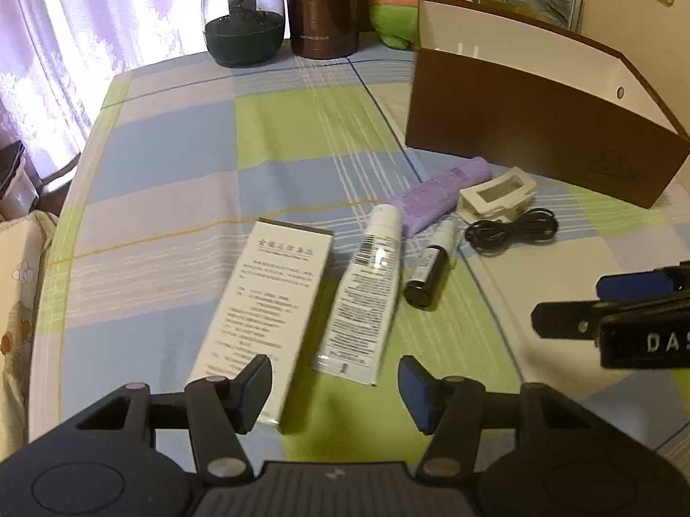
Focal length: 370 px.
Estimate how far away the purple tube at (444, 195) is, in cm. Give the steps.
Actual span ~ 3.5 cm
Endpoints: (433, 177), (453, 210)
Span in pixels = sqrt((453 - 433)**2 + (210 - 177)**2) = 39 px
Depth = focal length * actual span / span in pixels = 370 * 3.5 / 39 = 33.2 cm
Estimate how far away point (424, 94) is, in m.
0.312
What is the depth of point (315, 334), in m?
0.257
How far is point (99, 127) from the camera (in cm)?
40.2
